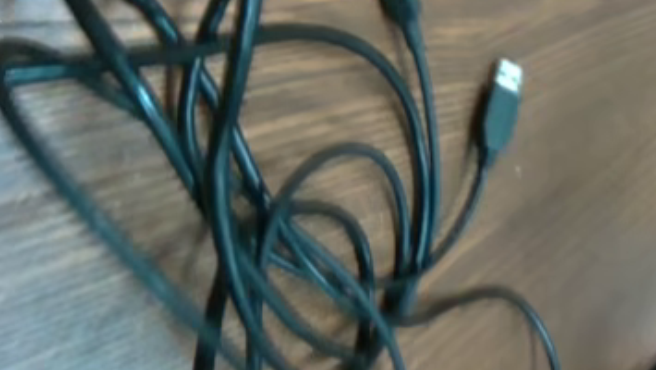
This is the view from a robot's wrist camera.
Q: Point (x=191, y=239) is how far from the camera? Roughly is fine.
A: 18 cm
Q: Depth estimate for point (x=413, y=369), please. Roughly is fine.
A: 26 cm
Q: Point (x=183, y=80) — depth? Roughly is fine.
A: 17 cm
Q: Camera-to-point (x=233, y=367) range? Roughly is fine.
A: 20 cm
